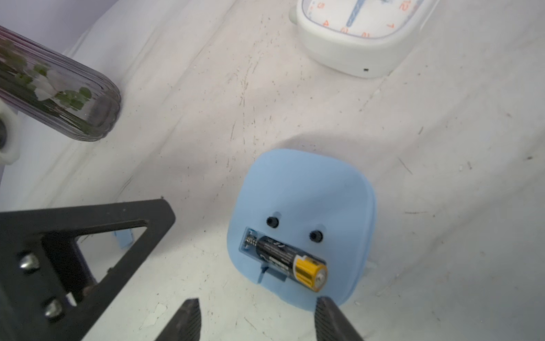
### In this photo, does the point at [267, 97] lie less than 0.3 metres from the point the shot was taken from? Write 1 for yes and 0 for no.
1

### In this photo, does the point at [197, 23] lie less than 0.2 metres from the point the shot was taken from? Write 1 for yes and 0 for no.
0

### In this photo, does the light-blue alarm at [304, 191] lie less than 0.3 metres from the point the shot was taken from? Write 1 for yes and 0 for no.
1

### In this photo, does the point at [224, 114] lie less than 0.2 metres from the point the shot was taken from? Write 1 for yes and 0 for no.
0

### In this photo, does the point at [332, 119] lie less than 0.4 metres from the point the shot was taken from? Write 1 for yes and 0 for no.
1

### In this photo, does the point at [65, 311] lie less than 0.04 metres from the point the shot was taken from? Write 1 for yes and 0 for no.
0

